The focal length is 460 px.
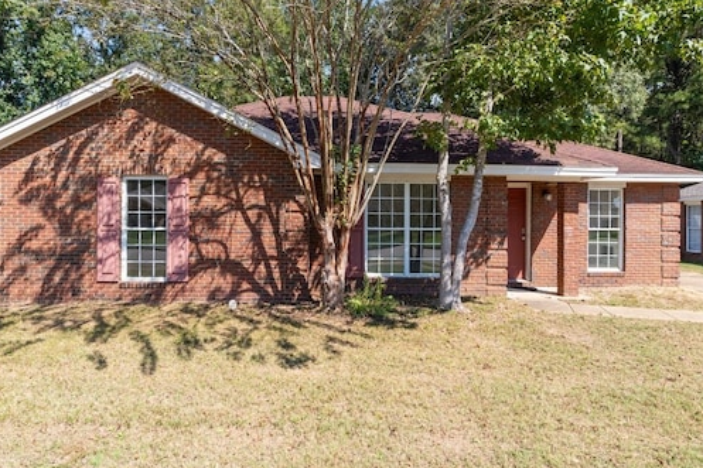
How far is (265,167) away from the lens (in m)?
8.70

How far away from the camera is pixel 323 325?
290 inches

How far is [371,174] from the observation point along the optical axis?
29.2ft

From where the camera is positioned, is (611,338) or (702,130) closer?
(611,338)

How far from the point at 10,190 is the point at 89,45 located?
3.14 meters

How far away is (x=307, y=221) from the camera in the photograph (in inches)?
347

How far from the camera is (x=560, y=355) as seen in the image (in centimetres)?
621

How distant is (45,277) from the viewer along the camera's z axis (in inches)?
341

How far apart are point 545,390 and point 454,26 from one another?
20.3ft

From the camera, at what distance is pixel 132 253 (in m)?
8.83

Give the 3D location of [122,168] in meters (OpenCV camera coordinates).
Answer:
(-4.35, -1.23, 8.64)

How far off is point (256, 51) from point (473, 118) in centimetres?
416

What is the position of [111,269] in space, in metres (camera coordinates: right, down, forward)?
(-4.54, 0.66, 8.62)

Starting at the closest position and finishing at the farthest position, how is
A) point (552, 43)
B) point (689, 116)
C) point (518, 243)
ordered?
1. point (552, 43)
2. point (518, 243)
3. point (689, 116)

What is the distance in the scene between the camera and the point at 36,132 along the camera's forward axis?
8622mm

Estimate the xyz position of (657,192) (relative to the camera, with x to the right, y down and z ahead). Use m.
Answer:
(7.34, -0.99, 11.26)

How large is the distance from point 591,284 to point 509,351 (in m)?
5.95

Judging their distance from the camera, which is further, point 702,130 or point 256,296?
point 702,130

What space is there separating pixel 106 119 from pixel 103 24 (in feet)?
6.75

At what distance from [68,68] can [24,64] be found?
3176 millimetres

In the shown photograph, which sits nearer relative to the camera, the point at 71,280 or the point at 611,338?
the point at 611,338

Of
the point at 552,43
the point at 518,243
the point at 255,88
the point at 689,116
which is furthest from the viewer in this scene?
the point at 689,116

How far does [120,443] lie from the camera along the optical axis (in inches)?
154
